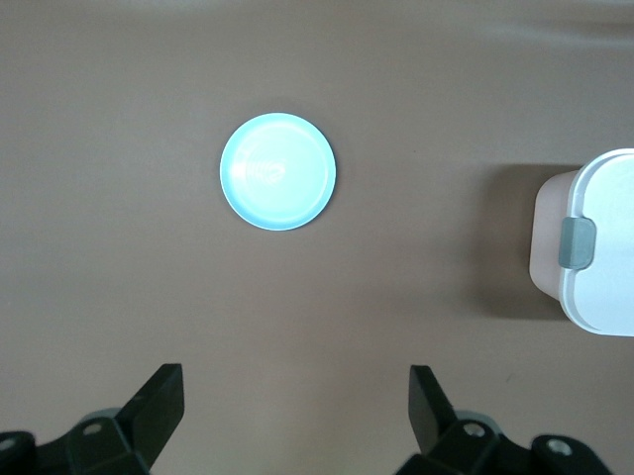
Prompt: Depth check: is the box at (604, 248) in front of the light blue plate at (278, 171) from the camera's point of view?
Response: Yep.

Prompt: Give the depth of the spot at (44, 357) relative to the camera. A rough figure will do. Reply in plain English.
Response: 68 cm.

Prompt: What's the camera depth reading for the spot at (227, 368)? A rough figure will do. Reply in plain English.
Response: Roughly 67 cm from the viewpoint.

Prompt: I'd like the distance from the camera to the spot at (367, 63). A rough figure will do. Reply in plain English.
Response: 61 cm.

